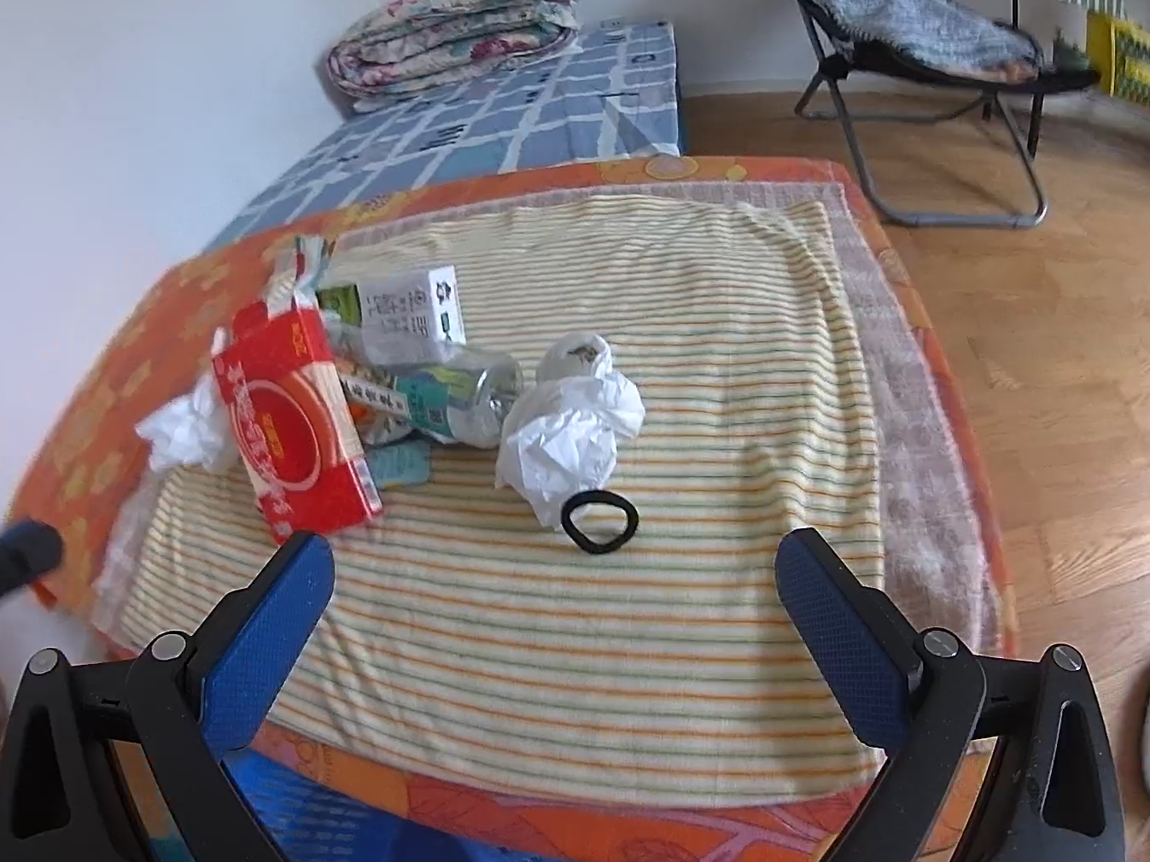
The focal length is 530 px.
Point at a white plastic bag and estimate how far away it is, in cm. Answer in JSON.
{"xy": [558, 447], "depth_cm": 24.4}
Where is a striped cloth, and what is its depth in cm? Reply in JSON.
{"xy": [487, 655], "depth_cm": 23.6}
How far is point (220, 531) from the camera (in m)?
0.32
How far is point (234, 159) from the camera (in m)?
1.02
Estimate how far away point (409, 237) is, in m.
0.54
